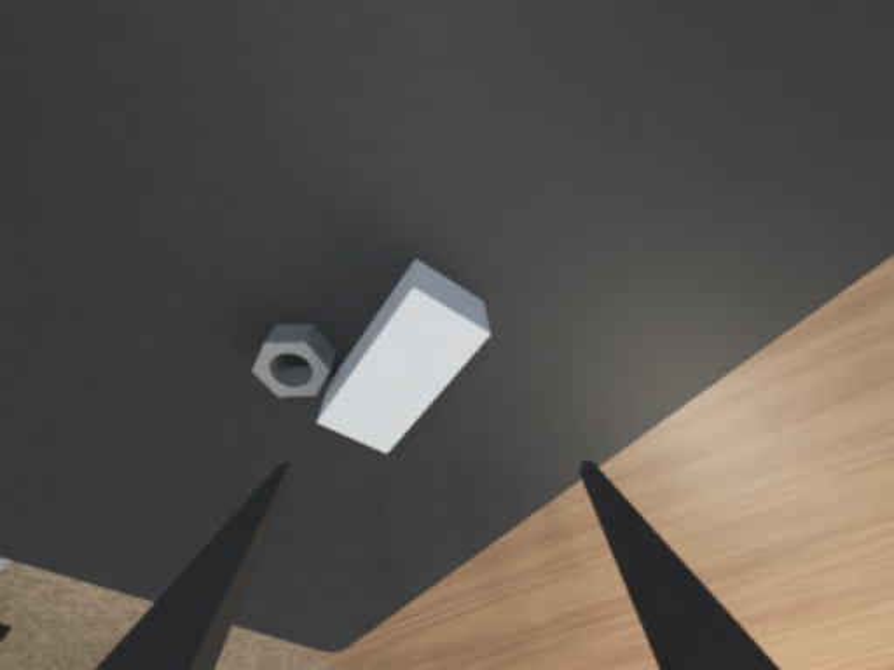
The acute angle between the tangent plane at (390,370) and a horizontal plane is 0 degrees.
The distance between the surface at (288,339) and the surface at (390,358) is 4.1 cm.
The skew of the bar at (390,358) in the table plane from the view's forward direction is 38 degrees.
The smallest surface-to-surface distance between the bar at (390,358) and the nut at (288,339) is 0.4 cm.
